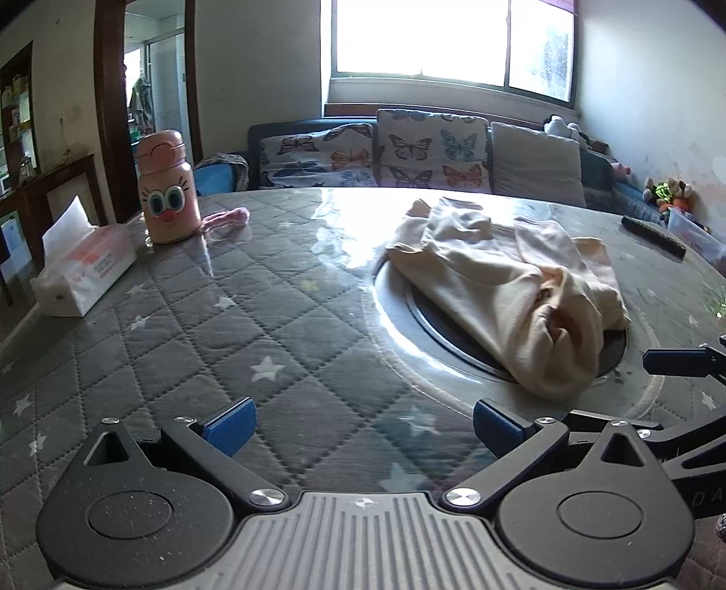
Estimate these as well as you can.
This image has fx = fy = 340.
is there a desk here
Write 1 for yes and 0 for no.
1
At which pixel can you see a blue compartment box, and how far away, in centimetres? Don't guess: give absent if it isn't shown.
absent
